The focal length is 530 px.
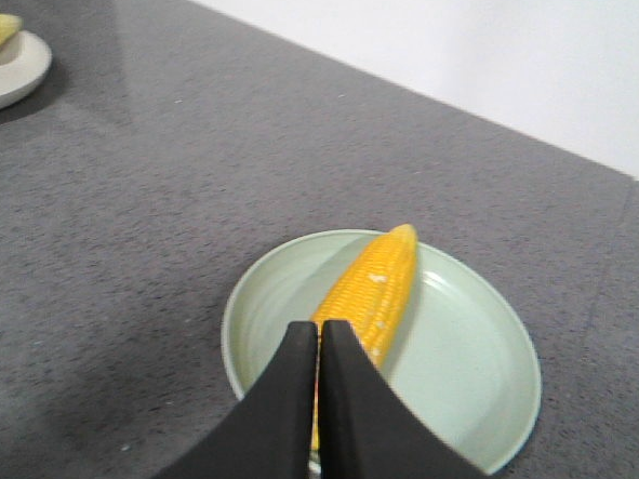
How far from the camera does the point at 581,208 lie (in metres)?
0.53

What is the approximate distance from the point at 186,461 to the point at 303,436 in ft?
0.06

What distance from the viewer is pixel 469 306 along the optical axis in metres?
0.38

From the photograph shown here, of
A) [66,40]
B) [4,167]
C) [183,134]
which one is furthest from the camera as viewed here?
[66,40]

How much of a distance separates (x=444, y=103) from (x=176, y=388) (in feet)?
1.61

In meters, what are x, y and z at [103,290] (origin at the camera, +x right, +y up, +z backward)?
(-0.147, -0.034, -0.365)

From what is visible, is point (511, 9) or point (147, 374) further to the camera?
point (511, 9)

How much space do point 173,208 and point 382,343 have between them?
0.22m

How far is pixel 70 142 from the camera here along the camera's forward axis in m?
0.49

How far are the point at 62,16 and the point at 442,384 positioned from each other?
25.84 inches

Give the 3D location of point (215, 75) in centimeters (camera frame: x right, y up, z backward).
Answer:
(-12.3, 19.5, -62.9)

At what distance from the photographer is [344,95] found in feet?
2.09

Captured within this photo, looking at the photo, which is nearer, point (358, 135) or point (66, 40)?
point (358, 135)

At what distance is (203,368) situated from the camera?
1.085 ft

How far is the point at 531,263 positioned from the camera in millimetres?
454

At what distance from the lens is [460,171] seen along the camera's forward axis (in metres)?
0.55

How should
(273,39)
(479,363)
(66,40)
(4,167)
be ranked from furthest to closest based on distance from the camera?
(273,39) → (66,40) → (4,167) → (479,363)

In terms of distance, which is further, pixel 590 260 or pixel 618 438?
pixel 590 260

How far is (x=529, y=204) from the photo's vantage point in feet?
1.70

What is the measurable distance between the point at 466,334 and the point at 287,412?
12.21 inches

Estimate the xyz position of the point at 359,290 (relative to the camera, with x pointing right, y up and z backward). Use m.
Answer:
(0.024, -0.031, -0.327)

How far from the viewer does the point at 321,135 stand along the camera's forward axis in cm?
56.1

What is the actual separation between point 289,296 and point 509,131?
1.281 feet
